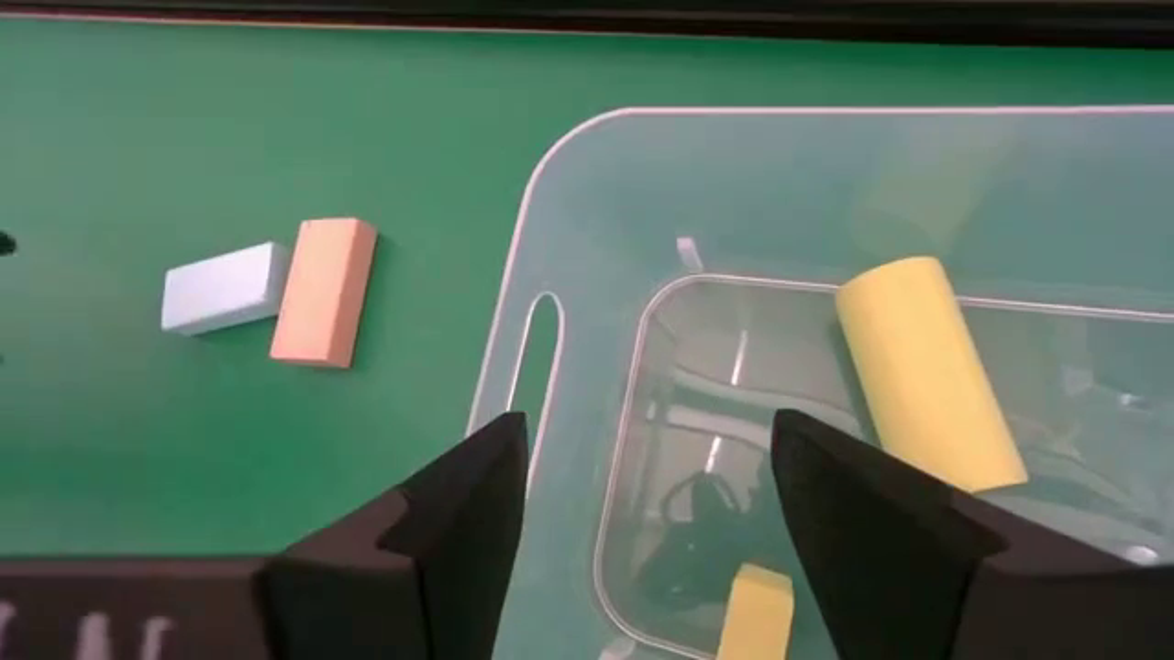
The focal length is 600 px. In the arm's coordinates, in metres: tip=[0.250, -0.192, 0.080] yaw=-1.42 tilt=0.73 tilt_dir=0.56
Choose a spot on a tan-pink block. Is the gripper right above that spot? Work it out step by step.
Tan-pink block: at (320, 312)
Where the gripper would land: (715, 468)
Offset right in the picture ≈ -0.147 m
Offset up in the picture ≈ 0.062 m
Picture right, in the arm's axes = (cos(yaw), sin(yaw)) = (cos(-1.42), sin(-1.42)) = (0.150, -0.989)
Picture up, in the arm's axes = (-sin(yaw), cos(yaw)) = (0.989, 0.150)
Move = offset right × picture right + offset up × picture up = -0.147 × (0.150, -0.989) + 0.062 × (0.989, 0.150) = (0.039, 0.155) m
Goal = tip + move = (0.250, -0.192) + (0.039, 0.155) = (0.289, -0.037) m
Distance to move = √(0.039² + 0.155²) = 0.160 m
Lined up (within 0.02 m)? 0.160 ≥ 0.02, so no
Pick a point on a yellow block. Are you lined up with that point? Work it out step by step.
Yellow block: at (943, 431)
Where the gripper would land: (715, 468)
Offset right in the picture ≈ 0.059 m
Offset up in the picture ≈ 0.004 m
Picture right, in the arm's axes = (cos(yaw), sin(yaw)) = (cos(-1.42), sin(-1.42)) = (0.150, -0.989)
Picture up, in the arm's axes = (-sin(yaw), cos(yaw)) = (0.989, 0.150)
Move = offset right × picture right + offset up × picture up = 0.059 × (0.150, -0.989) + 0.004 × (0.989, 0.150) = (0.013, -0.058) m
Goal = tip + move = (0.250, -0.192) + (0.013, -0.058) = (0.263, -0.250) m
Distance to move = √(0.013² + (-0.058)²) = 0.059 m
Lined up (within 0.02 m)? 0.059 ≥ 0.02, so no
